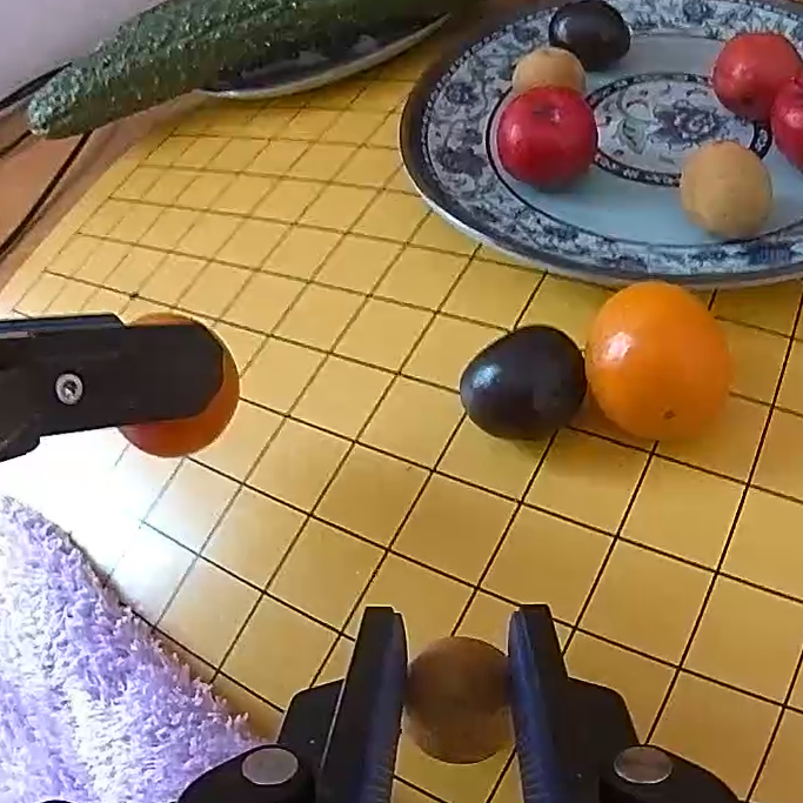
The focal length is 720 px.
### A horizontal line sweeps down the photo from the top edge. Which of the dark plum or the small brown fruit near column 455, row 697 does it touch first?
the dark plum

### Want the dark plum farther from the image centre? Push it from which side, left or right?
left

